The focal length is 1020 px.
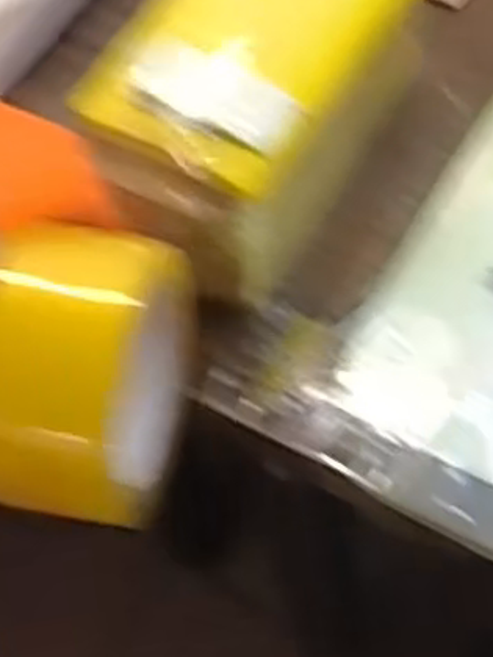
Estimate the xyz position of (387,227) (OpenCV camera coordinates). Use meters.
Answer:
(0.066, -0.046, 0.475)

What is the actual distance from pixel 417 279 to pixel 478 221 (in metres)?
0.041

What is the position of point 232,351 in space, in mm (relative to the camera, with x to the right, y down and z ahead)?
(-6, 10, 446)

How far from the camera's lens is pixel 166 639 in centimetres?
102.2

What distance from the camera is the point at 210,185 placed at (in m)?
0.394

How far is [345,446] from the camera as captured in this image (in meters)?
0.421

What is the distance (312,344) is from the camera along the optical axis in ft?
1.476

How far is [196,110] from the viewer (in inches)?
15.76

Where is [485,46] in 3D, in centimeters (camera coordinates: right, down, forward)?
(12.1, -14.1, 52.1)

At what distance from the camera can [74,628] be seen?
1.026 meters

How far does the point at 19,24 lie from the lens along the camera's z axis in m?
0.553

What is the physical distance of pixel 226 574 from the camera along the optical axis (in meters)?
1.012

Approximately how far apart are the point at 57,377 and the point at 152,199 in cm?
9.3

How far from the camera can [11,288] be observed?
347mm

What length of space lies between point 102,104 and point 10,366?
0.389 feet

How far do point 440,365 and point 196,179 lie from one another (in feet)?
0.437
